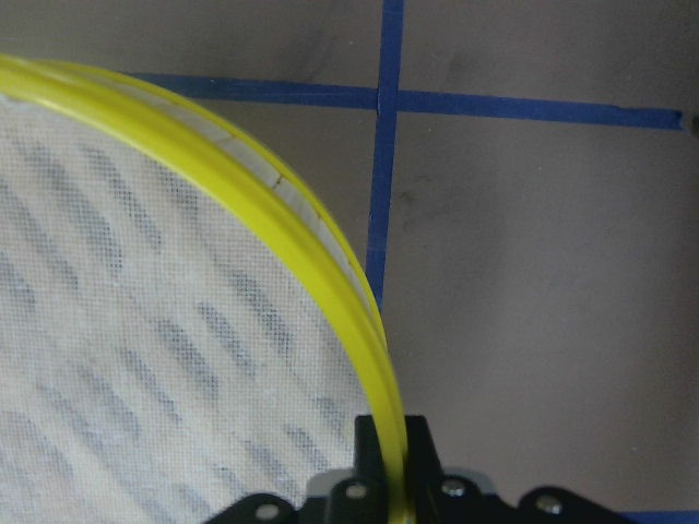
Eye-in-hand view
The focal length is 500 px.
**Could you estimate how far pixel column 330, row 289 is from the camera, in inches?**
around 4.4 inches

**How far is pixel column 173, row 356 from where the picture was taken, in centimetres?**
around 16.0 centimetres

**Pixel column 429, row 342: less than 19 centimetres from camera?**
no

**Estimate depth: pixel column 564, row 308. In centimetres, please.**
around 27.8 centimetres

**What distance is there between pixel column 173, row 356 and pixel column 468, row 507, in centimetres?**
around 10.0 centimetres

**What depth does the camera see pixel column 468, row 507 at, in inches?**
around 4.2 inches

